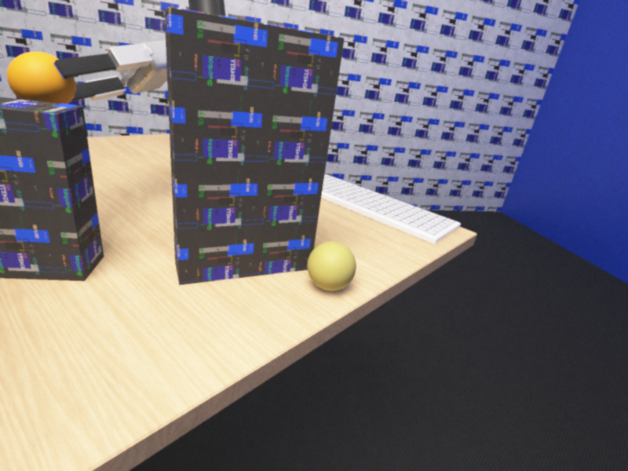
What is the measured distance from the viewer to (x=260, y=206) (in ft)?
1.546

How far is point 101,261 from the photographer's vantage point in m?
0.504

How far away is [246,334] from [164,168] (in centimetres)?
63.5

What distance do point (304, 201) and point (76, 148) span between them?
0.275 meters

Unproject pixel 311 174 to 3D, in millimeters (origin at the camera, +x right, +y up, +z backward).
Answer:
(-4, 80, -481)

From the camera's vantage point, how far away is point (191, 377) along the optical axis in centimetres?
34.8

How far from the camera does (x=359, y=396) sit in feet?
4.793

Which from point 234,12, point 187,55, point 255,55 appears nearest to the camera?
point 187,55

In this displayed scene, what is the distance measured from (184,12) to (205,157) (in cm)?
14.1

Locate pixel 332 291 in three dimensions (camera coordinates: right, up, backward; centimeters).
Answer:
(2.6, -7.8, -50.9)

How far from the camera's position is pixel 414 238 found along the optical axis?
0.712m

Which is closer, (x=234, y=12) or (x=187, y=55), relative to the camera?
(x=187, y=55)

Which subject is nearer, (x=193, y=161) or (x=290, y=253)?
(x=193, y=161)

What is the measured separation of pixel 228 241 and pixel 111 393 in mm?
214

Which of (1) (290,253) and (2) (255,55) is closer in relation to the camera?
(2) (255,55)

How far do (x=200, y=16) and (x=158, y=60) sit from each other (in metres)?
0.236

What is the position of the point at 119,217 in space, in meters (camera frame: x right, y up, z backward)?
(-0.335, 0.031, -0.629)

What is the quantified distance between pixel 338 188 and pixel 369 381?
99.8 cm

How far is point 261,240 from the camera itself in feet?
1.624

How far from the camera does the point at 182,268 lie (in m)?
0.467

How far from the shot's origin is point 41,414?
0.296 m

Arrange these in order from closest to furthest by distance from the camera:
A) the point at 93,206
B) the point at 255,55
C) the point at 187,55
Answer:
the point at 187,55 → the point at 255,55 → the point at 93,206

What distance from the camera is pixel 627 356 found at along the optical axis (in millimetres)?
1916
